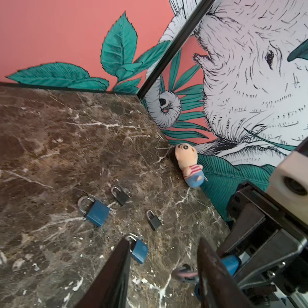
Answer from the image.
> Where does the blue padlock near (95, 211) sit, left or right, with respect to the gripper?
I'd say left.
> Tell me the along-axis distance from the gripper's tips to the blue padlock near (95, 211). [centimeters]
22.4 centimeters.
